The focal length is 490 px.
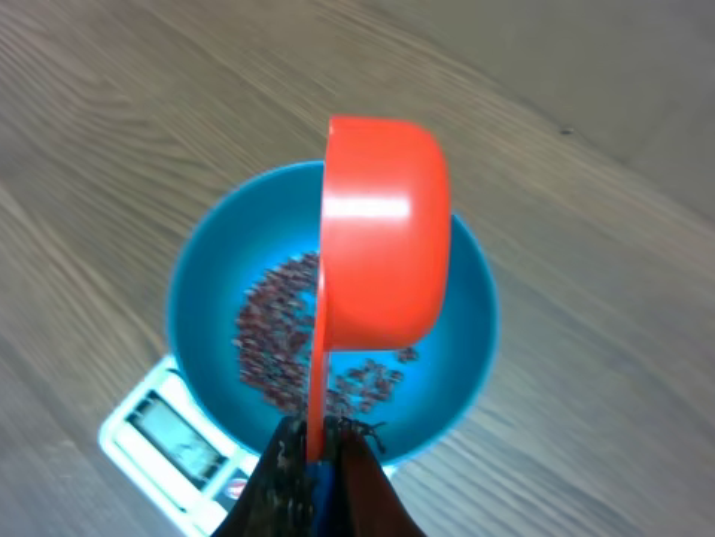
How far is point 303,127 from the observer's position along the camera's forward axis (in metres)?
0.42

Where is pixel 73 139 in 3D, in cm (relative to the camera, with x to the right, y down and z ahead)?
(-23.9, -10.8, 39.1)

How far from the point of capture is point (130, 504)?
287 millimetres

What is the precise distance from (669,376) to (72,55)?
1.845 feet

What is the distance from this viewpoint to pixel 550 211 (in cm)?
40.6

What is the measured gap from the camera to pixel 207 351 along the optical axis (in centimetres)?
26.2

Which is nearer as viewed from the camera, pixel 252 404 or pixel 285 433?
pixel 285 433

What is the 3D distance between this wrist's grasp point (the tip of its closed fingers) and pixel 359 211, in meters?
0.05

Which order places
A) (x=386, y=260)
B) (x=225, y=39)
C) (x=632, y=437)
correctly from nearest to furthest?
(x=386, y=260) < (x=632, y=437) < (x=225, y=39)

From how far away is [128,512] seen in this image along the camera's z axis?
285mm

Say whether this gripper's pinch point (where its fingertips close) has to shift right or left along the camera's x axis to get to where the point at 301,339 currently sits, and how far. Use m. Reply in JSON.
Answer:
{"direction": "left", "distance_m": 0.029}

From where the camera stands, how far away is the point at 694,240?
40.6 centimetres

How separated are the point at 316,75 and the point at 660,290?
34.0 centimetres

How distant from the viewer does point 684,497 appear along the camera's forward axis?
0.32m

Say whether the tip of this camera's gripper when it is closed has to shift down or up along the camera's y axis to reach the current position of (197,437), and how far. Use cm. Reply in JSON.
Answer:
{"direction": "down", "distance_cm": 6.8}

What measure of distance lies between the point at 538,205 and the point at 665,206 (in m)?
0.11

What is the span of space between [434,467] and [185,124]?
333mm

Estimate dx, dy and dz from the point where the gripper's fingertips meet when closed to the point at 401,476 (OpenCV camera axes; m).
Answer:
(0.033, 0.098, 0.216)

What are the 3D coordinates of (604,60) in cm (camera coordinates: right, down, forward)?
(19.1, -16.2, 38.4)

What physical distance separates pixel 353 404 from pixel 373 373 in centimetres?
2.2

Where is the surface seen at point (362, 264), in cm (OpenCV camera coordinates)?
(0.1, -0.1, 10.4)

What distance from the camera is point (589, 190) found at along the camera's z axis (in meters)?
0.42

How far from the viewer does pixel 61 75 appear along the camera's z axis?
1.370ft

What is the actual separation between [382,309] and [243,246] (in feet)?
0.66

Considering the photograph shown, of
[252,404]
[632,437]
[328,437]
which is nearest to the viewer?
[328,437]

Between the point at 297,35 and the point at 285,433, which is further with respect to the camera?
the point at 297,35
